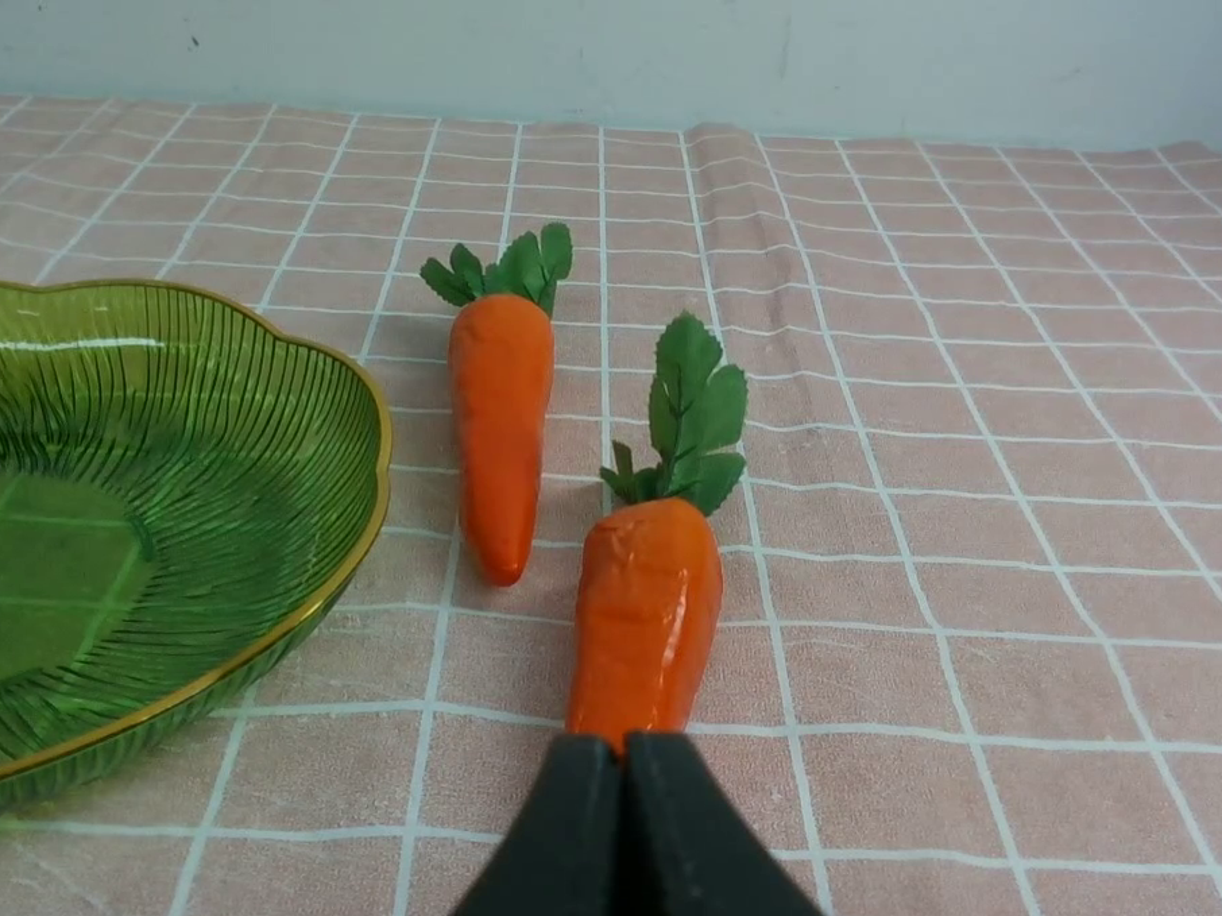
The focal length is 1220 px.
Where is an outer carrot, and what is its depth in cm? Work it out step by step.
Position in the image: (653, 561)
Edge pixels: (597, 524), (715, 544)
Size in the image = √((715 − 597)² + (544 − 524)²) = 120 px
True size ≈ 3.3 cm
Depth = focal length × true size ÷ size in the image = 1220 × 3.3 ÷ 120 = 33.5 cm
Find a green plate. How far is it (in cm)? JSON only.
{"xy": [42, 483], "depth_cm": 39.1}
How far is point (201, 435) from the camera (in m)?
0.410
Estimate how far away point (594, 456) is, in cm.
42.7
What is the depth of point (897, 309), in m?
0.538
